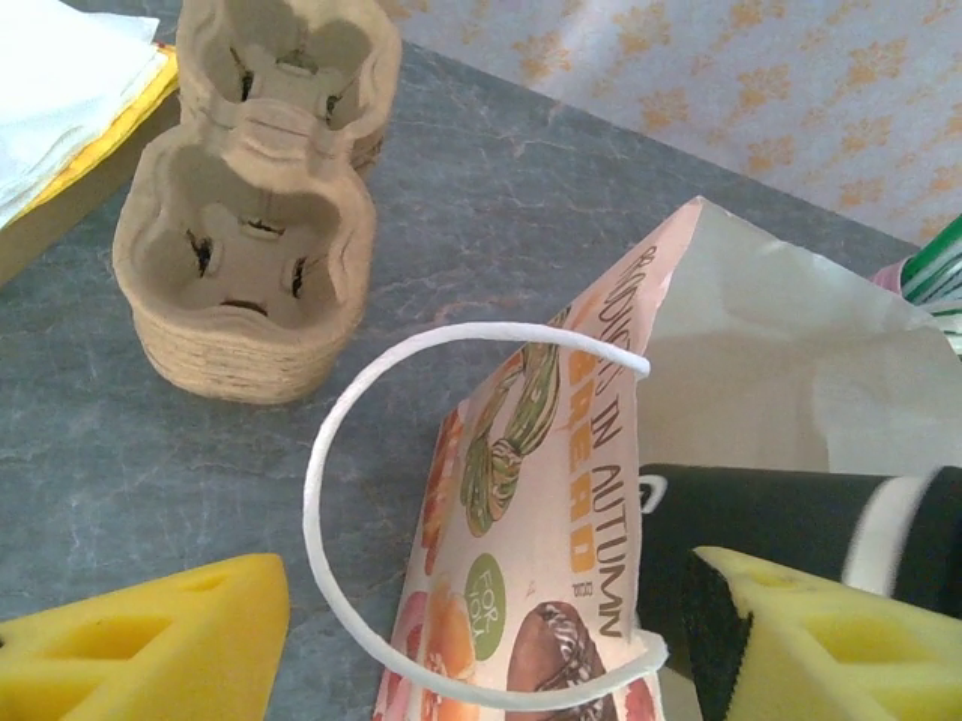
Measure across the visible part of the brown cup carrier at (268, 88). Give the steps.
Actual size ≈ 10.2 cm
Edges: (181, 88), (396, 88)
Size in pixels = 396 - 181 = 215 px
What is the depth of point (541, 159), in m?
0.560
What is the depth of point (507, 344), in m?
0.468
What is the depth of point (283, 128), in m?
0.279
